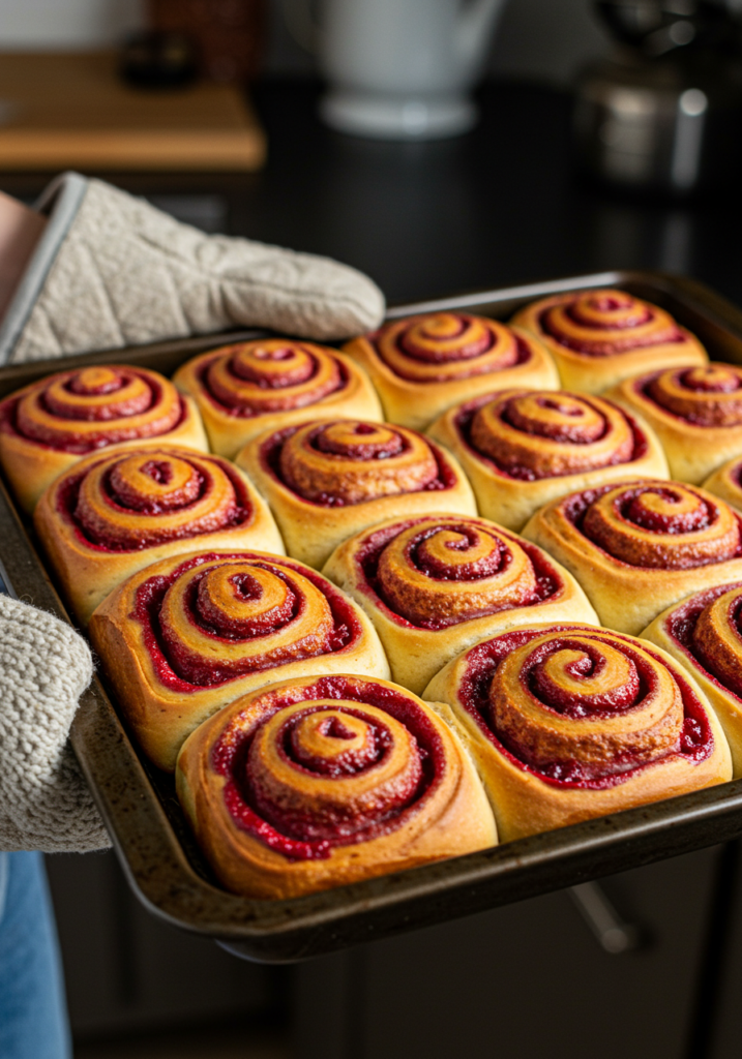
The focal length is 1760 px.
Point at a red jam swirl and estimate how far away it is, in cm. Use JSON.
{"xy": [575, 704], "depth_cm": 46.4}
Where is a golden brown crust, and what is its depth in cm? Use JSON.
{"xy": [322, 793], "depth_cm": 43.6}
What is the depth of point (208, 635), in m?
0.485
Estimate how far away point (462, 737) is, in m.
0.467
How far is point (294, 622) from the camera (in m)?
0.490
